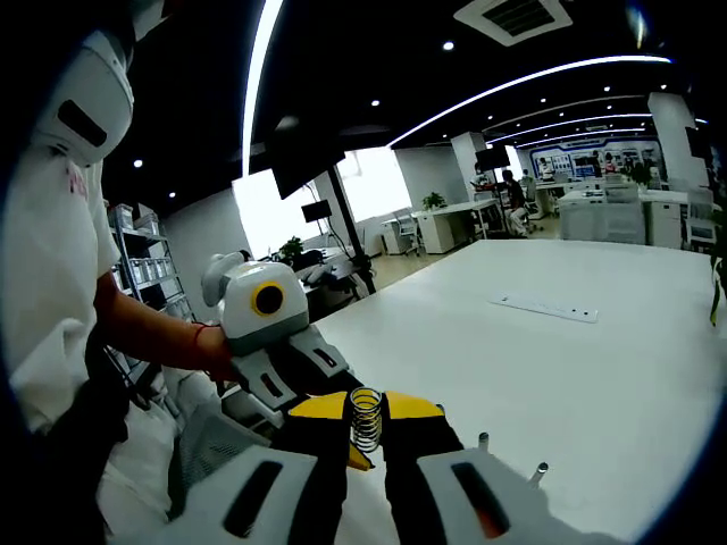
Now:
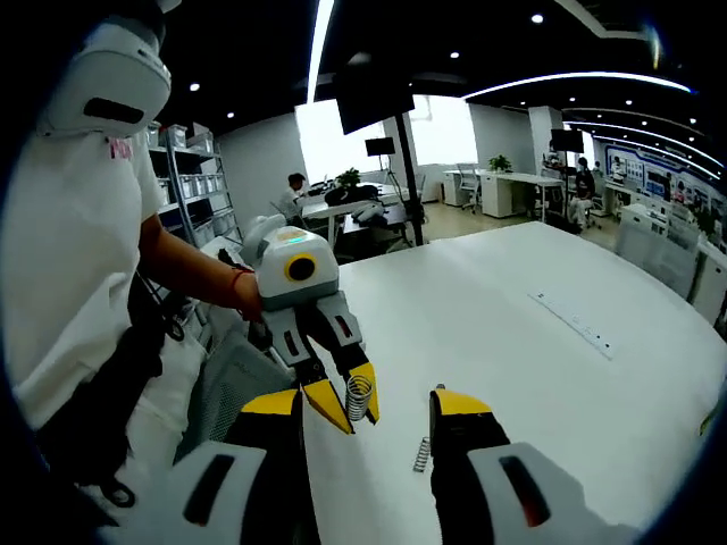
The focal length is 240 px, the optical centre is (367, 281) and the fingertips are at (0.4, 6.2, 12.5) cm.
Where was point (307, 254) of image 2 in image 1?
[273, 282]
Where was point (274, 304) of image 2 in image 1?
[244, 347]
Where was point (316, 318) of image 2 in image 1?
[292, 356]
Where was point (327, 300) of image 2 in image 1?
[300, 335]
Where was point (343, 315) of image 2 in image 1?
[322, 347]
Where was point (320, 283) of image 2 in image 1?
[291, 316]
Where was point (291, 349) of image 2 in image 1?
[273, 391]
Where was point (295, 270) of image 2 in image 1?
[263, 302]
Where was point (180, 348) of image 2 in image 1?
[147, 417]
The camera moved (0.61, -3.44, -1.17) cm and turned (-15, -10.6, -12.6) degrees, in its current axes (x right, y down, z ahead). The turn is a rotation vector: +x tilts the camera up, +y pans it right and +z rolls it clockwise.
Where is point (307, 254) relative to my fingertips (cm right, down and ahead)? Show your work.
Match in image 1: (273, 282)
Lens distortion: small
Without the rotation = (273, 282) rotated by (15, 10.6, 12.6) degrees = (327, 204)
Shift in y = 204 - 254 = -50 px
Pixels from centre = 204 - 281 = -77 px
Depth = (focal length · move down - pixels from centre · move ahead) / shift = (240 · (-3.44) - (-77) · (-1.17)) / (-50) = (-825.6 - 90.09) / (-50) = -915.69 / (-50) = 18.3 cm
Right of the camera = (x - centre x) · depth / focal length = (307 - 367) · 18.3 / 240 = -4.6 cm
Down from the camera = (y - centre y) · depth / focal length = (254 - 281) · 18.3 / 240 = -2.1 cm
From the fingertips = (right, down, depth) - fingertips = (-4.6, -2.1, 18.3) - (0.4, 6.2, 12.5) = (-5.0, -8.3, 5.8) cm
Between the fingers? no
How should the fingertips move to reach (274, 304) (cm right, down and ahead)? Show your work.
Match in image 1: (244, 347)
Lens distortion: noticeable, but triangulation still works here
Without the rotation = (244, 347) rotated by (15, 10.6, 12.6) degrees = (294, 260)
Shift in y = 260 - 304 = -44 px
Pixels from centre = 260 - 281 = -21 px
Depth = (focal length · move down - pixels from centre · move ahead) / shift = (240 · (-3.44) - (-21) · (-1.17)) / (-44) = (-825.6 - 24.57) / (-44) = -850.17 / (-44) = 19.3 cm
Right of the camera ≈ -8.0 cm
Down from the camera ≈ 2.0 cm
From the fingertips = (right, down, depth) - fingertips = (-8.0, 2.0, 19.3) - (0.4, 6.2, 12.5) = (-8.4, -4.2, 6.8) cm
Between the fingers? no
